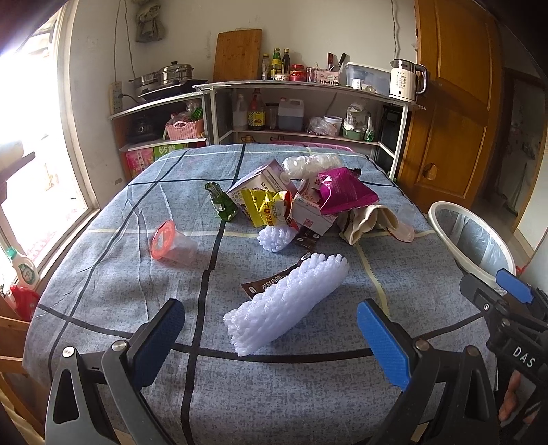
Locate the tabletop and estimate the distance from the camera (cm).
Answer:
[103,284], 18.4 cm

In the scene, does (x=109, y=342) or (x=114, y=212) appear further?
(x=114, y=212)

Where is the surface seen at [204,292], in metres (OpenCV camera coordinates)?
(-0.062, 0.049, 0.183)

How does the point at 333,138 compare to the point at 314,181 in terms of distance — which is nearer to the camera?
the point at 314,181

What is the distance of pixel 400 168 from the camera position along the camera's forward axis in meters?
1.128

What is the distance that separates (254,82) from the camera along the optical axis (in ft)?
2.615

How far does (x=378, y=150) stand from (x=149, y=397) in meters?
1.601

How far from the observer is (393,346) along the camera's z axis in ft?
0.220

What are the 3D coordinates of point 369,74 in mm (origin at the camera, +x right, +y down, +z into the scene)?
(576, -974, 852)

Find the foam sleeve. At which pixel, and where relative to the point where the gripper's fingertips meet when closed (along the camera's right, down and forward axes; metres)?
(288, 303), offset (0.012, 0.009, 0.008)

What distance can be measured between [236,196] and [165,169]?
28.9 cm

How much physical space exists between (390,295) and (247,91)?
1.380 meters

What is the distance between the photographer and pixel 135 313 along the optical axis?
16.4 centimetres

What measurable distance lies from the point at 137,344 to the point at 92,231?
314mm

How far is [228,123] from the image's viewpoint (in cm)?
118.9

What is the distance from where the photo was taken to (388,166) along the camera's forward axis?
1129mm

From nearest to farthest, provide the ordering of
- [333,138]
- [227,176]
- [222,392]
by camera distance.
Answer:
[222,392]
[227,176]
[333,138]

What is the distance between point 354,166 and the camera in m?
0.444

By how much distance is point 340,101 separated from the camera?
3.831 feet
